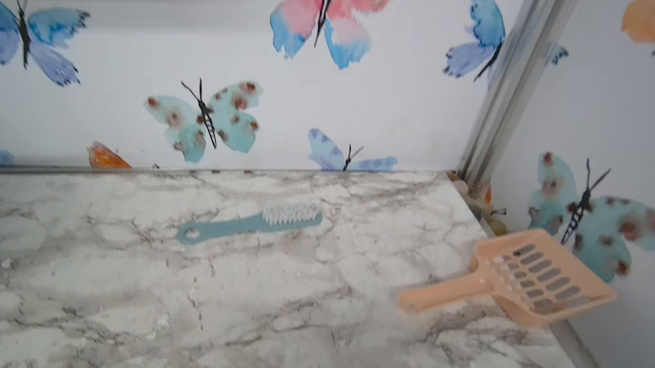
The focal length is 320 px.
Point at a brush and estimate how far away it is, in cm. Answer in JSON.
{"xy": [250, 225], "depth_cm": 36.4}
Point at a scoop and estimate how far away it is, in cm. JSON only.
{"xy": [534, 279], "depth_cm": 31.9}
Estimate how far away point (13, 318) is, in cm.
27.2
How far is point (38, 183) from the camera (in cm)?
40.9
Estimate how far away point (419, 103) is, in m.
0.42
